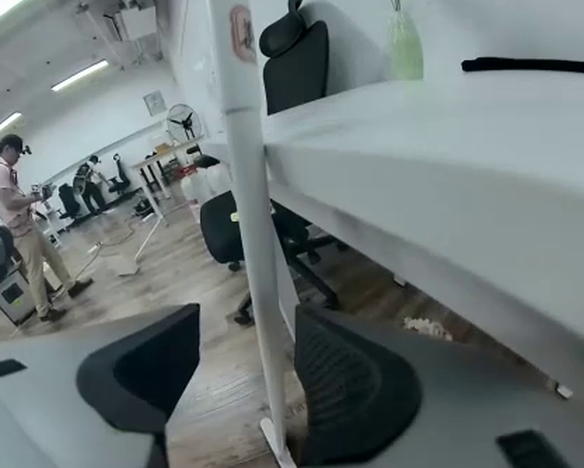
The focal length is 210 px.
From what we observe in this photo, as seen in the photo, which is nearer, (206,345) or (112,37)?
(206,345)

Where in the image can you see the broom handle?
(244, 133)

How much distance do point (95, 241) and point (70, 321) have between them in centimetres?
189.6

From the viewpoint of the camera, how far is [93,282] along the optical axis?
4.912ft

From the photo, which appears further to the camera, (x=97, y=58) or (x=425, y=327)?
(x=97, y=58)

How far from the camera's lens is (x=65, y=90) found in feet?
8.159

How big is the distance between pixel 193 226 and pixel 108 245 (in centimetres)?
139.2

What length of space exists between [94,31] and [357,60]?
16.034 ft

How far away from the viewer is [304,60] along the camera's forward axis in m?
0.606

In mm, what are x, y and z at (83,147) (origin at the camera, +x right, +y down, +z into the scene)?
(-5073, -2026, 3352)

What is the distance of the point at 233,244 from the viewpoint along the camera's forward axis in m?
0.644

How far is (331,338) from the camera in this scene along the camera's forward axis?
0.075 metres

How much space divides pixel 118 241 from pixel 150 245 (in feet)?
2.704

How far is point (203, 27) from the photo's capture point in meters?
1.299

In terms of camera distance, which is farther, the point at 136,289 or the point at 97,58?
the point at 97,58

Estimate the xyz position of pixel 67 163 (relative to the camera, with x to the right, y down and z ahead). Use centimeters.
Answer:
(-545.3, -161.2, 321.4)

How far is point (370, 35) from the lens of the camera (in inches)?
19.08

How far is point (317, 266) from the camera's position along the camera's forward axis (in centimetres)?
115.6
